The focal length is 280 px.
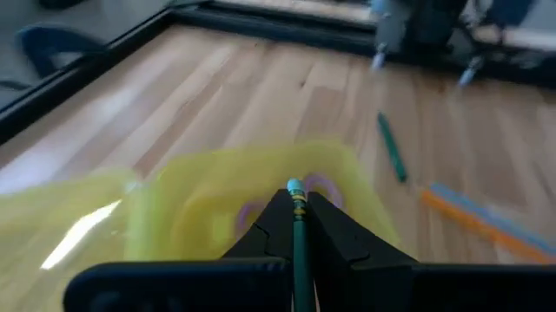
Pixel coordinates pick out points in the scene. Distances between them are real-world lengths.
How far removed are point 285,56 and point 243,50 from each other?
59 mm

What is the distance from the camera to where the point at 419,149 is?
263 mm

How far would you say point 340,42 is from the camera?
38.3 centimetres

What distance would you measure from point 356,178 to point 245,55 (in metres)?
0.235

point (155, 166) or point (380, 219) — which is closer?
point (380, 219)

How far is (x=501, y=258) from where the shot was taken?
7.58 inches

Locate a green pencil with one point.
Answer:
(299, 251)

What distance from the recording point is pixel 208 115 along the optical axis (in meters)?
0.288

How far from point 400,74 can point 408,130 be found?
0.361ft

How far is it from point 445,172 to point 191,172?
21.7 centimetres

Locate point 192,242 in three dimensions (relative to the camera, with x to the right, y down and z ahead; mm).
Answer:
(-60, 58, 194)

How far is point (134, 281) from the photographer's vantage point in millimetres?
35

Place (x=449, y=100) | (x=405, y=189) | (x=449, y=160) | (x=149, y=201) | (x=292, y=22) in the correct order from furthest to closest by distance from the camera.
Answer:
1. (x=292, y=22)
2. (x=449, y=100)
3. (x=449, y=160)
4. (x=405, y=189)
5. (x=149, y=201)

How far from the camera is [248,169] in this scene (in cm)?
23.0

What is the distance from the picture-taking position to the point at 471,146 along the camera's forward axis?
0.269m

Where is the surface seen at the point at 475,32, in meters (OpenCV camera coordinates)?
(0.278, -0.179, 0.395)

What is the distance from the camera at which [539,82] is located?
1.120 feet

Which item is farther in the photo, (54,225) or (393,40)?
(393,40)
